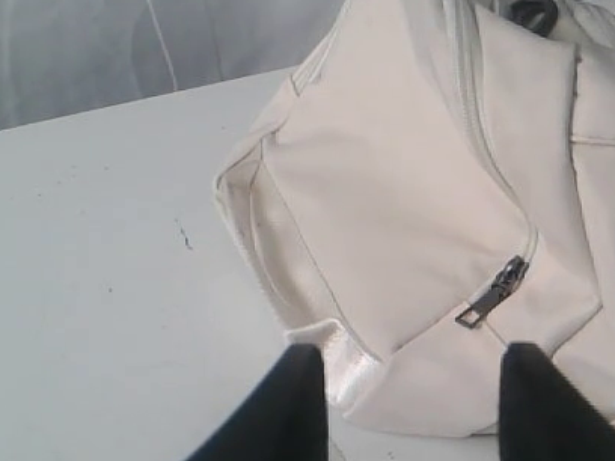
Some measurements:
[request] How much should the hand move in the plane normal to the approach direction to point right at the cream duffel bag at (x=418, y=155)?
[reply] 0.3 inches to the right, 1.1 inches down
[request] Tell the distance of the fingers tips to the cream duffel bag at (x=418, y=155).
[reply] About 8.7 inches
